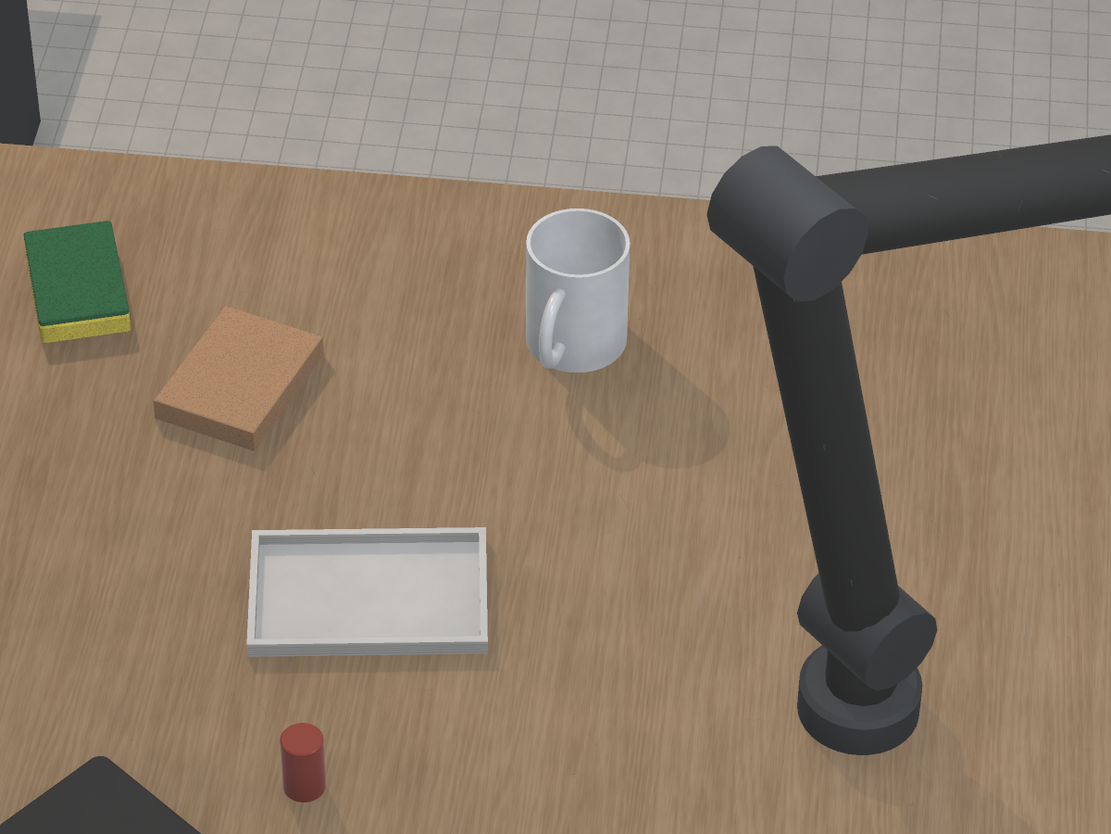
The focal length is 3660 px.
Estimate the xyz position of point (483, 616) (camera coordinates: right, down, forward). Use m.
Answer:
(-0.051, 0.142, 2.601)

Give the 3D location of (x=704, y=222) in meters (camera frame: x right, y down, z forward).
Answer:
(0.119, -0.155, 2.925)

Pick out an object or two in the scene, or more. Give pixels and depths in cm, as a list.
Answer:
- sponge (77, 282): 283.1 cm
- cylinder (303, 762): 246.4 cm

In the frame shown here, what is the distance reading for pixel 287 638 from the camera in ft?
8.48

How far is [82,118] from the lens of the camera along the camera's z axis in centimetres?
448.5

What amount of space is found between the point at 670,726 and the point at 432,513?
26.6cm

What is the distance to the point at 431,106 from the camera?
14.790ft

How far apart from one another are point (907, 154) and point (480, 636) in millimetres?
1981

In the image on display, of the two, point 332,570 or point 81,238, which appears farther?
point 81,238

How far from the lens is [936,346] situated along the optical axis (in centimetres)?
282.4

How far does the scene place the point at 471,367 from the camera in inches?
110.35

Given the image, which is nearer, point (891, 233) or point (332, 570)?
point (891, 233)

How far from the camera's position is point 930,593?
8.658 ft

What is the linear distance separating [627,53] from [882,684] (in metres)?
2.20

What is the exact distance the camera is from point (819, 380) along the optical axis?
2.24m

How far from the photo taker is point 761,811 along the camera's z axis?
2.49 m

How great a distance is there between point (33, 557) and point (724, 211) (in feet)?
2.40

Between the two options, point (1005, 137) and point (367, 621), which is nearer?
point (367, 621)
